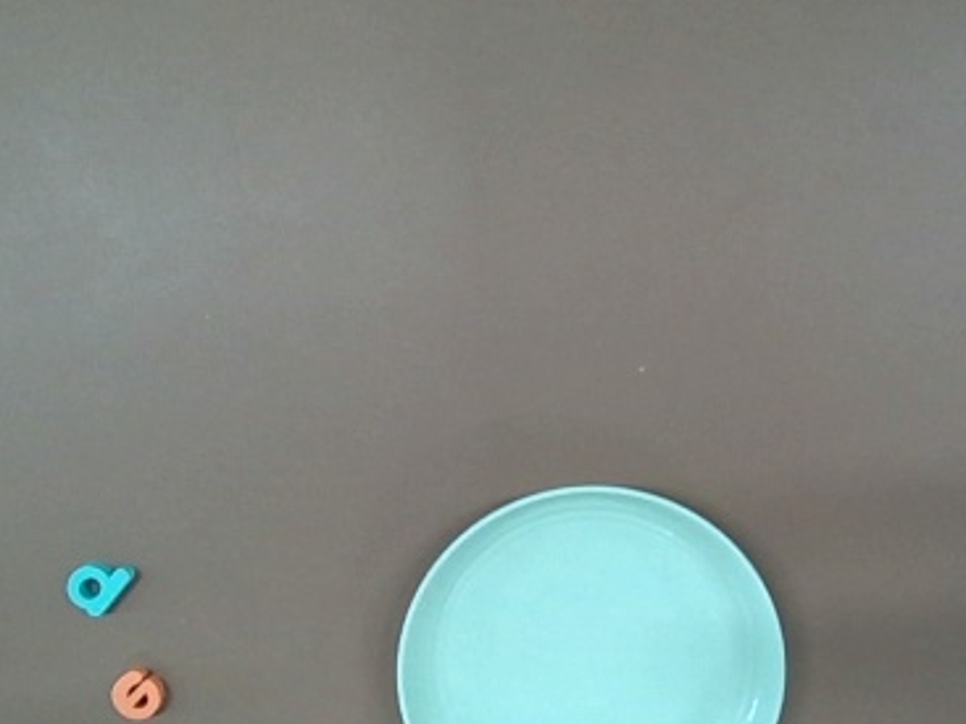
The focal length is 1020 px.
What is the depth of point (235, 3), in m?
0.486
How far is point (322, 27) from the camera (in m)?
0.488
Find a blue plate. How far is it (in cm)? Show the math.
Pixel: (593, 638)
Edges: (398, 671), (783, 671)
Apparent span = 783 - 398 = 385 px
Real span ≈ 19.9 cm
Distance = focal length * real span / apparent span = 1020 * 19.9 / 385 = 52.7 cm
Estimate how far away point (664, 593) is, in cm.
53.4
